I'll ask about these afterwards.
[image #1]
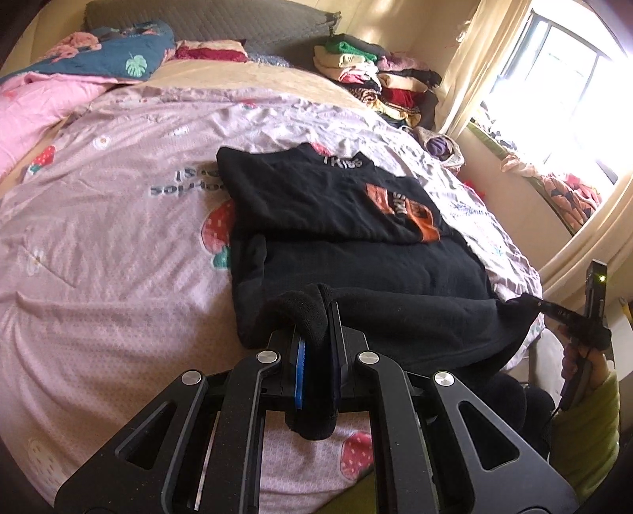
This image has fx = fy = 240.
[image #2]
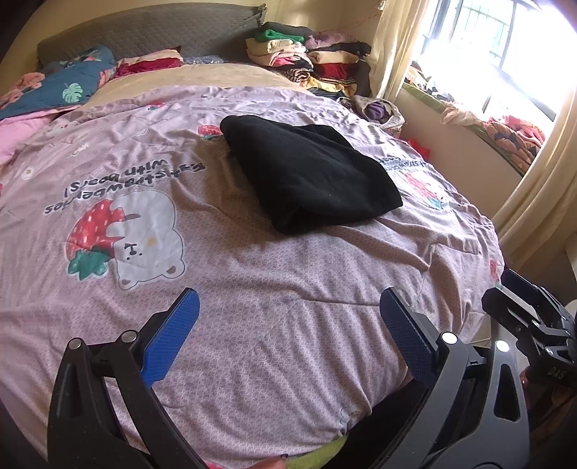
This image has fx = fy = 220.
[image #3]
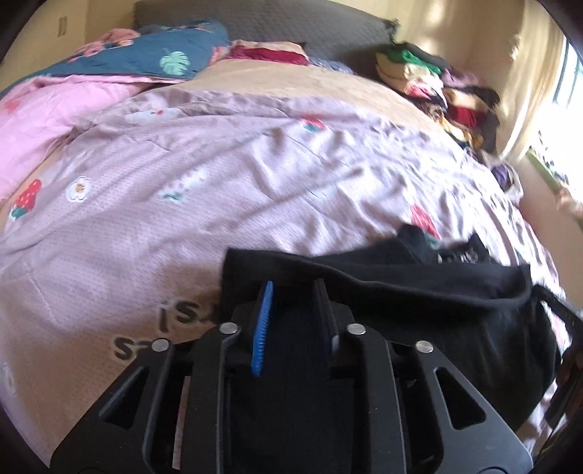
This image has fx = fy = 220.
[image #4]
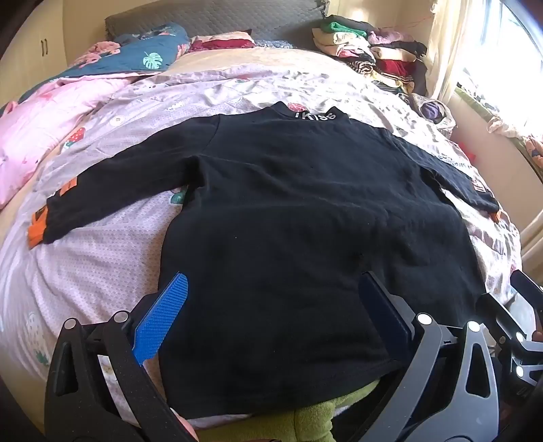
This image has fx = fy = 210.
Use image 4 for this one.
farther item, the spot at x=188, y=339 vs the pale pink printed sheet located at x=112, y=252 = the pale pink printed sheet located at x=112, y=252
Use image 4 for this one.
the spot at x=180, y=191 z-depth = 245 millimetres
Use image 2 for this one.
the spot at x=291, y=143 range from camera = 281 millimetres
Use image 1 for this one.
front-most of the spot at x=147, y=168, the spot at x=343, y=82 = the spot at x=147, y=168
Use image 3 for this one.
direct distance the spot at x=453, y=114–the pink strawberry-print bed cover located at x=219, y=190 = 1693 millimetres
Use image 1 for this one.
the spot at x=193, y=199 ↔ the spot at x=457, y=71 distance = 2196 millimetres
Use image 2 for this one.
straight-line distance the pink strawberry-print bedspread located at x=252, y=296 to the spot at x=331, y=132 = 318 millimetres
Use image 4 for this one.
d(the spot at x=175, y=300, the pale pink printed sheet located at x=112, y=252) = 148 millimetres
